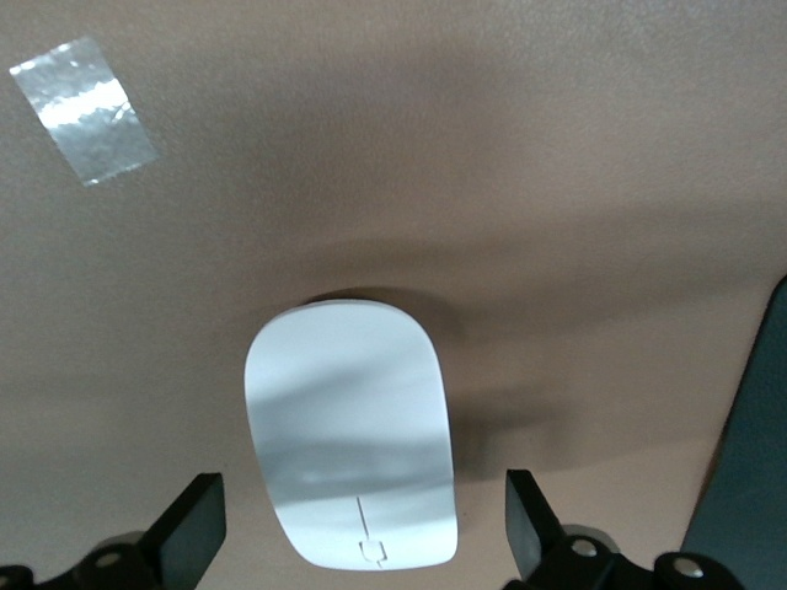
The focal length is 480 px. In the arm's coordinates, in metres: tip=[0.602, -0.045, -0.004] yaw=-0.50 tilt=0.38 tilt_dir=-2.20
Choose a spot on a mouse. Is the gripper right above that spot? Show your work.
Mouse: pixel (348, 406)
Where the gripper would land: (367, 480)
Error right in the image ≈ -0.002 m
Error up in the image ≈ 0.042 m
Image right, in the arm's axes = (cos(yaw), sin(yaw)) = (cos(-0.50), sin(-0.50)) = (0.878, -0.479)
Image up, in the arm's axes = (-sin(yaw), cos(yaw)) = (0.479, 0.878)
Move = error right × image right + error up × image up = -0.002 × (0.878, -0.479) + 0.042 × (0.479, 0.878) = (0.018, 0.038) m
New position = tip + move = (0.602, -0.045) + (0.018, 0.038) = (0.620, -0.007) m
Distance to move = √(0.018² + 0.038²) = 0.042 m
Lined up (within 0.02 m)? 0.042 ≥ 0.02, so no
